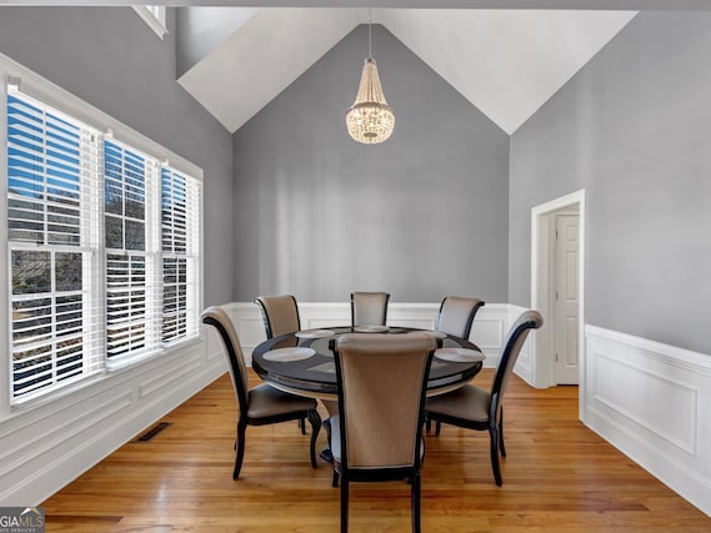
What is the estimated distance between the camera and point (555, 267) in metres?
4.02

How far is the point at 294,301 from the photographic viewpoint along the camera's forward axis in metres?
3.62

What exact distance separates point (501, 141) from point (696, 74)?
2704 mm

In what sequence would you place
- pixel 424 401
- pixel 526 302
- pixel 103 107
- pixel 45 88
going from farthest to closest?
pixel 526 302 > pixel 103 107 > pixel 45 88 > pixel 424 401

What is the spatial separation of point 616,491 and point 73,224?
366 centimetres

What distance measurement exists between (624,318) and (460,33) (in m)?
3.15

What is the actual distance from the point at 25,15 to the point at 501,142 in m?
4.54

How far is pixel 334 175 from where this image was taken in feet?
15.7

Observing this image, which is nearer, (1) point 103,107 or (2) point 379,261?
(1) point 103,107

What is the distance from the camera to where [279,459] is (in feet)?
8.26

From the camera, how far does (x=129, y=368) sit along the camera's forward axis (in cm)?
281

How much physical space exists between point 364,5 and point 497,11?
2.41m

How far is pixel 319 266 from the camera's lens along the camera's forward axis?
4.81m

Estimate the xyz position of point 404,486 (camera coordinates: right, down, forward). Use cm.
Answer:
(29, 130, 218)

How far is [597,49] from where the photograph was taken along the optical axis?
2918 millimetres

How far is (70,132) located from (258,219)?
2581 millimetres

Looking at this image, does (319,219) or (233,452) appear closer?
(233,452)

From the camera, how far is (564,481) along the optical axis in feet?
7.36

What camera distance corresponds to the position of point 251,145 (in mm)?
4822

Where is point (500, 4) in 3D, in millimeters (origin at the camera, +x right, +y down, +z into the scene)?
(592, -1070, 1496)

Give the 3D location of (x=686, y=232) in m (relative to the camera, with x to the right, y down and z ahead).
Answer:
(1.95, -0.20, 2.13)

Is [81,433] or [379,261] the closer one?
[81,433]

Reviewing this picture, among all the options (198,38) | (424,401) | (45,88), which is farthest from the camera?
(198,38)
